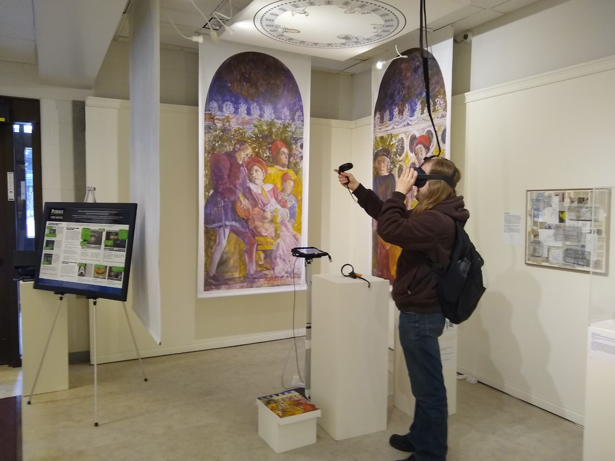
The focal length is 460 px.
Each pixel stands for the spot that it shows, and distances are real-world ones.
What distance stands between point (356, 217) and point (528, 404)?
255cm

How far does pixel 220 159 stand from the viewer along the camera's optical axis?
14.0 ft

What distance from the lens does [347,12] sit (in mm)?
3064

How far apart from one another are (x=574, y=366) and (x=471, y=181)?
5.08 ft

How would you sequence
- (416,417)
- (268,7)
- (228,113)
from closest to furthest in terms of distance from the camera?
(416,417)
(268,7)
(228,113)

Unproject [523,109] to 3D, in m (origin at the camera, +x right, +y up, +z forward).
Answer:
(1.57, 0.88, 3.37)

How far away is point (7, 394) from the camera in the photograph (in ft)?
11.6

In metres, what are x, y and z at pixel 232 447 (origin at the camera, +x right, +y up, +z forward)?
(-0.44, -1.27, 2.71)

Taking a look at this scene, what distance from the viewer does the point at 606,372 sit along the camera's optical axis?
2293 millimetres

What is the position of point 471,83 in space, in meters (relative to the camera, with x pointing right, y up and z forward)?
(1.36, 1.22, 3.87)

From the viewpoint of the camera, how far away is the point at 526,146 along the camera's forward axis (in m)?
3.36

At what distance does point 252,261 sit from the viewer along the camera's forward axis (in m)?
4.48

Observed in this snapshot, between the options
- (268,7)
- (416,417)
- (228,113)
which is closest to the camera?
(416,417)

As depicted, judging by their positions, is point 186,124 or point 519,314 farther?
point 186,124

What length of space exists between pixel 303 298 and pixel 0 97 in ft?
11.2

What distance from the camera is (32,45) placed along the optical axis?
385 cm

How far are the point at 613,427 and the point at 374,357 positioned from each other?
1.24m

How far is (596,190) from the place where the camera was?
254 centimetres

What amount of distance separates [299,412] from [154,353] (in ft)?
7.16

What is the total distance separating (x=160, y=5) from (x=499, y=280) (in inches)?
130

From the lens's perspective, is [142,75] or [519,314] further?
[519,314]

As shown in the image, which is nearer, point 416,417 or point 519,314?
point 416,417

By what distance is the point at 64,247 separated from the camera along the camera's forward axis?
331 centimetres
